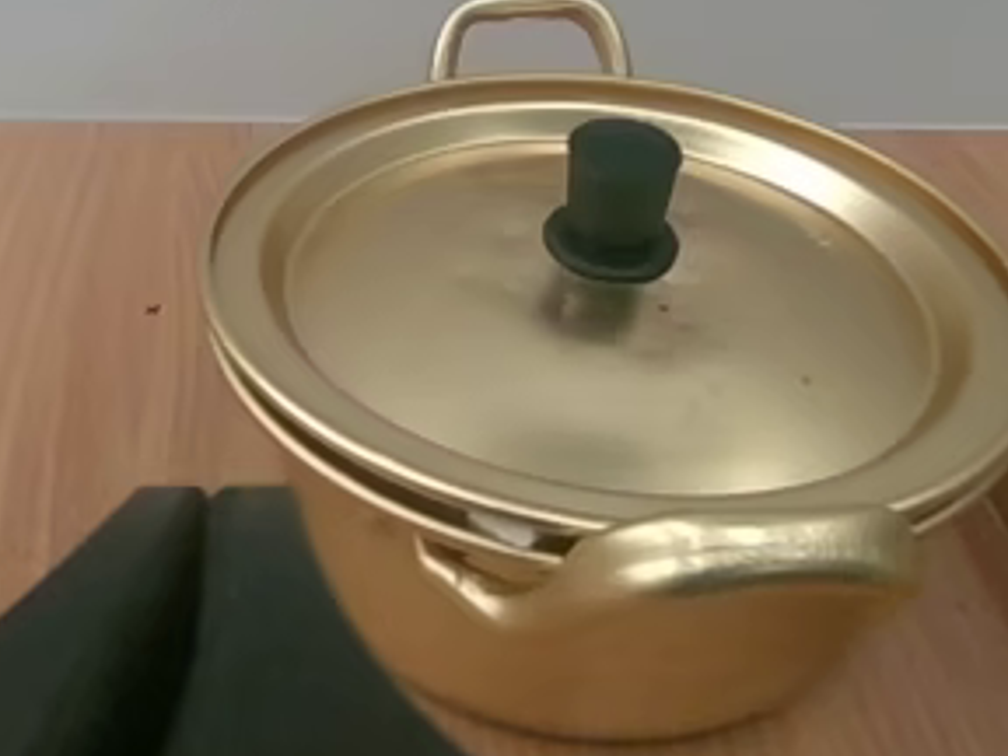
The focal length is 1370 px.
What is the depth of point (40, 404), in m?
0.357
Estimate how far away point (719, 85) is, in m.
0.494
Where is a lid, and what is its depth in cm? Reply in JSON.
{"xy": [456, 285], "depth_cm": 28.0}
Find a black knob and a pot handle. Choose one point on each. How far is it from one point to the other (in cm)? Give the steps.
Black knob: pixel (610, 232), depth: about 27.3 cm
Pot handle: pixel (673, 558), depth: about 19.2 cm
Offset in the image plane: about 4.5 cm
Depth offset = 27.3 - 19.2 = 8.1 cm
Distance = sqrt(offset in the image plane^2 + depth offset^2) = sqrt(4.5^2 + 8.1^2) = 9.3 cm
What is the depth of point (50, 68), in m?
0.485
